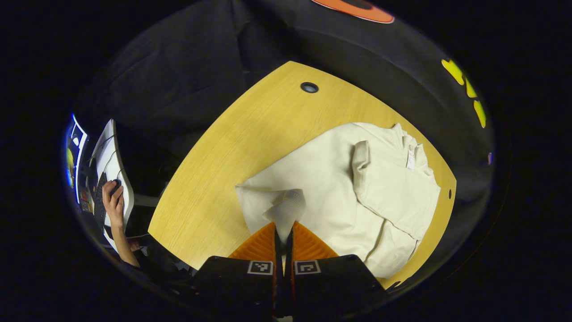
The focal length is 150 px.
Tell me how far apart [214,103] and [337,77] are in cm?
59.7

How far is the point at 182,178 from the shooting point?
0.246m

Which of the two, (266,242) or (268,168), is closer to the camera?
(266,242)

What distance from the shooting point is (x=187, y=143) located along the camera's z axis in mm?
807

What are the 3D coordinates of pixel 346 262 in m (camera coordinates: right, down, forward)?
(0.037, 0.066, 0.060)

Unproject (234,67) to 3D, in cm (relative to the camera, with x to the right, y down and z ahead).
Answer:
(-21.3, -46.8, 44.4)

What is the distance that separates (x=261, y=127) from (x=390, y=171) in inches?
12.66

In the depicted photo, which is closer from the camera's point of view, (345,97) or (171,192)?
(171,192)

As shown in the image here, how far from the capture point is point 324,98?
0.343 m

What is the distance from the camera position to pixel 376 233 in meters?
0.233

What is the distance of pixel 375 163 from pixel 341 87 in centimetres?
29.1

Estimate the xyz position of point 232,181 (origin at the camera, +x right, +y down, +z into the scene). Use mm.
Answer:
(-101, 36, 259)

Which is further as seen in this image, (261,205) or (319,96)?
(319,96)

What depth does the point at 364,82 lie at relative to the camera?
0.329 m

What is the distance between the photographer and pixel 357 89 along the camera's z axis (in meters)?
0.369

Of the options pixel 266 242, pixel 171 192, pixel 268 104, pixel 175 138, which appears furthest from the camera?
pixel 175 138

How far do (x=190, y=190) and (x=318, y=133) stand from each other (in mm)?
307

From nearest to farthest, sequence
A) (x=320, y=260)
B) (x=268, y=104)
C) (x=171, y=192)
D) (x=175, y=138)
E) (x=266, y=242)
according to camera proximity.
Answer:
(x=320, y=260)
(x=266, y=242)
(x=171, y=192)
(x=268, y=104)
(x=175, y=138)

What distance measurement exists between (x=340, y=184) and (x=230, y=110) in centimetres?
31.0

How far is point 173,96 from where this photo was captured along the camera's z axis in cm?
41.3

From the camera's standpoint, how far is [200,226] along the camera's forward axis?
0.222 meters

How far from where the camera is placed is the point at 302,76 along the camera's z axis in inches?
14.61

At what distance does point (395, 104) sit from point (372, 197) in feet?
1.205
